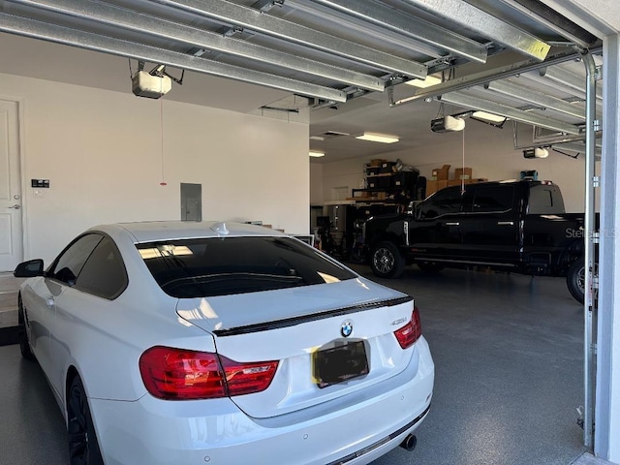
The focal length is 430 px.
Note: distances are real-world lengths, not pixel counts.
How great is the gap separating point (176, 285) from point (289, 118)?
7.82 meters

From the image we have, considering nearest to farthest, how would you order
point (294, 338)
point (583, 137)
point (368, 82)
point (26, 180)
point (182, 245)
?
point (294, 338), point (182, 245), point (368, 82), point (26, 180), point (583, 137)

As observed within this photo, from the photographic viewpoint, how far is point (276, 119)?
29.9 feet

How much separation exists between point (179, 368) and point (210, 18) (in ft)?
7.45

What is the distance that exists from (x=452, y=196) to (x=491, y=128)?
395 centimetres

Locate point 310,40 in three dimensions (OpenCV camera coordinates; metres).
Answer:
(0.00, -1.42, 3.15)

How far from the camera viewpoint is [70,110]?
675 cm

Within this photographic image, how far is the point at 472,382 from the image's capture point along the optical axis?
137 inches

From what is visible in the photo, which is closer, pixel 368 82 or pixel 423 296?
pixel 368 82

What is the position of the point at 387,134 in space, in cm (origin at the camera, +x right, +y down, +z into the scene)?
(208, -262, 1141)

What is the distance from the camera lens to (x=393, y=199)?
1351 centimetres

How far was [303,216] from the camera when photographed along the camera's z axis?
383 inches

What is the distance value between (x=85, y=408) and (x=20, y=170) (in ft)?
19.2

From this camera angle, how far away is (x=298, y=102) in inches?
321

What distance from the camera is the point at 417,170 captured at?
44.7 feet

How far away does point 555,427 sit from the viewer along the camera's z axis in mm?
2773

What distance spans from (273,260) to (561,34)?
7.23 ft

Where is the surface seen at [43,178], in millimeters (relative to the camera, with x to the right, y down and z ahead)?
(-4065, -819, 6516)

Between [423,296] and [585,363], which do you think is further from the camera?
[423,296]

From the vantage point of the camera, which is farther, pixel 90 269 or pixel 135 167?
pixel 135 167

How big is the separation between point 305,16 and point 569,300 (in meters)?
6.14

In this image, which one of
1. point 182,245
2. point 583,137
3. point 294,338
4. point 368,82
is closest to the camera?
point 294,338

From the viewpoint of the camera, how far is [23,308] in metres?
3.65
